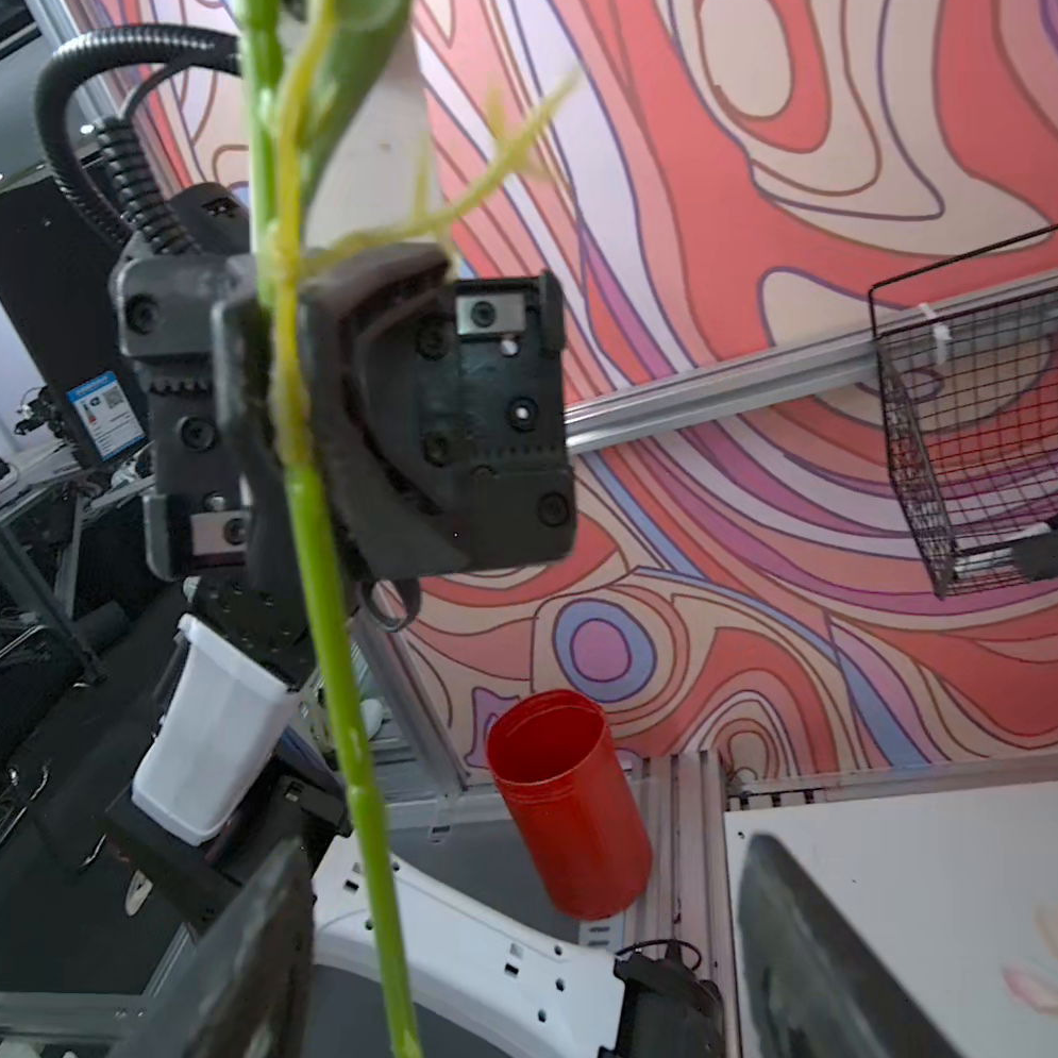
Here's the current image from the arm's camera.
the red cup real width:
0.097 metres
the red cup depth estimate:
0.567 metres
